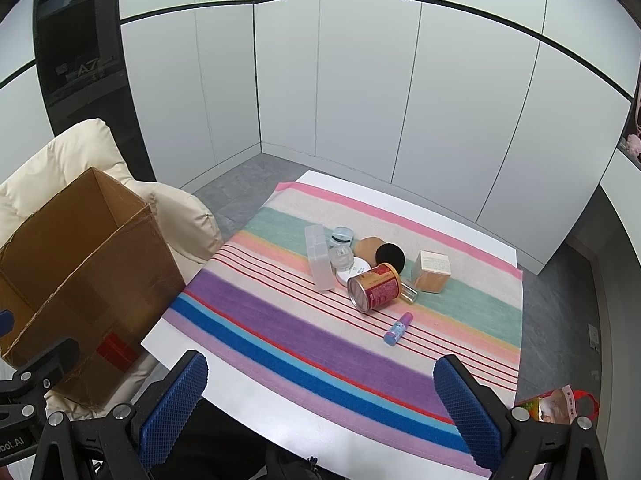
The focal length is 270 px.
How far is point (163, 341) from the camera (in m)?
0.355
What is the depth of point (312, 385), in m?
0.330
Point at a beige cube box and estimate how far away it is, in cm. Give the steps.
Location: (432, 272)
Endpoints: (427, 292), (435, 252)
Apparent size = √((435 − 427)² + (292 − 252)²) = 41 px
True size ≈ 6.5 cm
Depth = focal length × true size / apparent size = 270 × 6.5 / 41 = 42.8 cm
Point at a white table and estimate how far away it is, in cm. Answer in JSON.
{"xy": [238, 396], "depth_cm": 31.7}
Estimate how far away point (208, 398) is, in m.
0.311
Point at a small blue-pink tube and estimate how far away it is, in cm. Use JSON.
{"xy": [397, 329], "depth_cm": 36.4}
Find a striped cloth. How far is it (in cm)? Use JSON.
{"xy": [318, 334], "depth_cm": 37.8}
